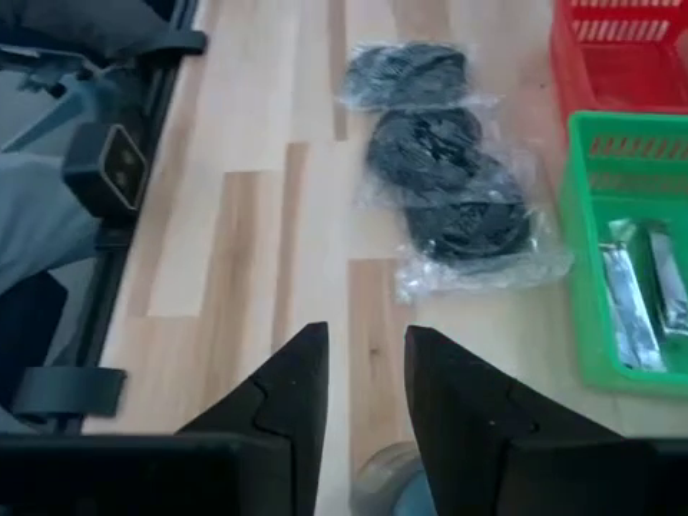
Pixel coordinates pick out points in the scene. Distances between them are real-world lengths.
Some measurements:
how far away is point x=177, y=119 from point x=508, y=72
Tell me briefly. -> roughly 26.2cm
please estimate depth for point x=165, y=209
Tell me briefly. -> Around 31.5cm.
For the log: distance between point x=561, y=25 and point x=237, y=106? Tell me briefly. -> Roughly 24.2cm.
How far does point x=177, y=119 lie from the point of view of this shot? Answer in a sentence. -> Its depth is about 36.1cm.
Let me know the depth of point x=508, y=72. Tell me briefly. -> Maybe 36.7cm.
